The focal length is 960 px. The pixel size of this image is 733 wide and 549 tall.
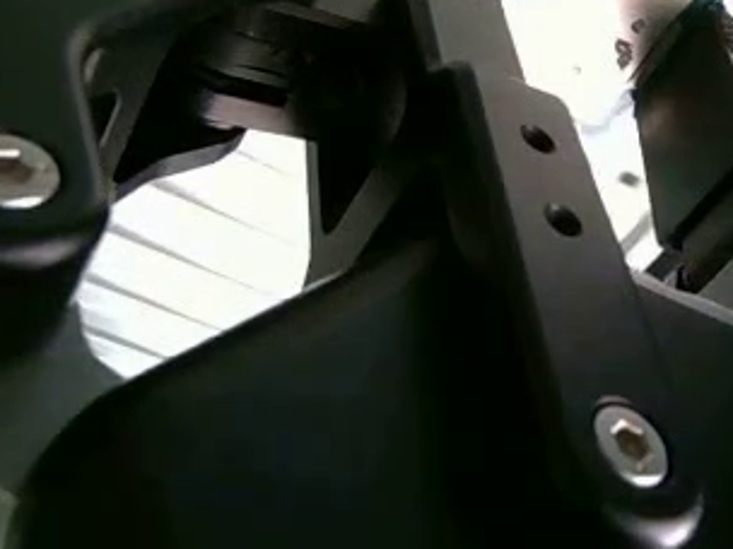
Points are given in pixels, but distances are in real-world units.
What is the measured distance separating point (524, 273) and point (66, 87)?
3.8 centimetres

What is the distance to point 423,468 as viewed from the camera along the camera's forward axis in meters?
0.069

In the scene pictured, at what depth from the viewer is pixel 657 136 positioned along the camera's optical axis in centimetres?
14.7

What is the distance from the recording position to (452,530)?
0.066 m

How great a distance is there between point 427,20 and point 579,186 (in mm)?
27

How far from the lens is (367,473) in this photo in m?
0.067

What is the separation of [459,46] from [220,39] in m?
0.027

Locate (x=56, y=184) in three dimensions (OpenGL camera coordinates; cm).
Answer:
(-2.1, 0.6, -7.0)

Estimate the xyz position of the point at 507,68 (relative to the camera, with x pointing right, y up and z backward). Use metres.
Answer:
(0.015, 0.022, -0.100)

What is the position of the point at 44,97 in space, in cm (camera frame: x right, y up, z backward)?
(-2.4, 1.3, -7.5)

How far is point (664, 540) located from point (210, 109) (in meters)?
0.069

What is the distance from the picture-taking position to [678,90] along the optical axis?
145 mm

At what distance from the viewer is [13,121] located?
72 mm

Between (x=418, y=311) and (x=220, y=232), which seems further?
(x=220, y=232)

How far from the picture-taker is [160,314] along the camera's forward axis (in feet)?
1.766

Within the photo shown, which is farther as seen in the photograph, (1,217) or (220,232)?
(220,232)

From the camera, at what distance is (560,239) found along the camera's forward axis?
80 mm

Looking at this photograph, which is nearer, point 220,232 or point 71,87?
point 71,87

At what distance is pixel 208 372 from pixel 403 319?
0.055ft

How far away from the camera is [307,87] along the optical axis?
4.45 inches
